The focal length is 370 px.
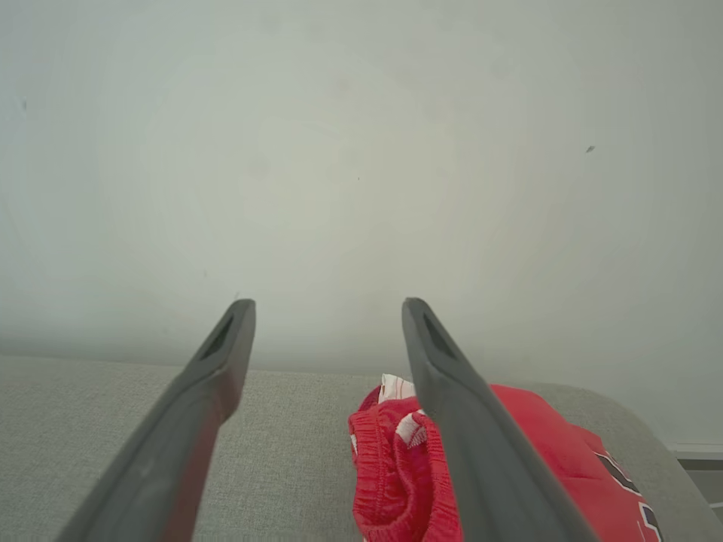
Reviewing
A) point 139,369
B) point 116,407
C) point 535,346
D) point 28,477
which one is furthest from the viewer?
point 535,346

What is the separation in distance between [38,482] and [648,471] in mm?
501

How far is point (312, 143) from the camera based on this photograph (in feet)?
1.164

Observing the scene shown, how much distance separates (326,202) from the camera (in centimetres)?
38.8

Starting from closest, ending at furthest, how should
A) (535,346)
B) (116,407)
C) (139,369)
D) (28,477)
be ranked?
(28,477) → (116,407) → (139,369) → (535,346)

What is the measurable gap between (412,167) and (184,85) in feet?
0.750

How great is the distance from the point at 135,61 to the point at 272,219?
19.4 centimetres

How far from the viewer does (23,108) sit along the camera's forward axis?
0.349 metres

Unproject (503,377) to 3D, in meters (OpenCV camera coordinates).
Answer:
(0.191, 0.145, 0.510)

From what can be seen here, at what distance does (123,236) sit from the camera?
427 mm

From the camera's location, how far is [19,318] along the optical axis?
0.520 meters

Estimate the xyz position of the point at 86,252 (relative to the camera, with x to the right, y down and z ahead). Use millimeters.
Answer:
(-351, -23, 443)

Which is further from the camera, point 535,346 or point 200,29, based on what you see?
point 535,346

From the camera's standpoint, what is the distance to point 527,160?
35.2 centimetres

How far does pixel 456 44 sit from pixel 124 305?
0.504 meters

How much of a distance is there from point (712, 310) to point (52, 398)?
715mm

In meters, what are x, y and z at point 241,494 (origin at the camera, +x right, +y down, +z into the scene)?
(-0.091, 0.170, 0.271)

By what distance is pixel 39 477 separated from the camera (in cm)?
26.5

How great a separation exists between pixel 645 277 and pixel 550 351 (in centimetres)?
13.6

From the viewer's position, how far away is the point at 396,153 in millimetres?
356

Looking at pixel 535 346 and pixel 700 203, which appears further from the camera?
pixel 535 346

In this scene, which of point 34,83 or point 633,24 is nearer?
point 633,24

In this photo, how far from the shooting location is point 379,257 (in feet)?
1.379
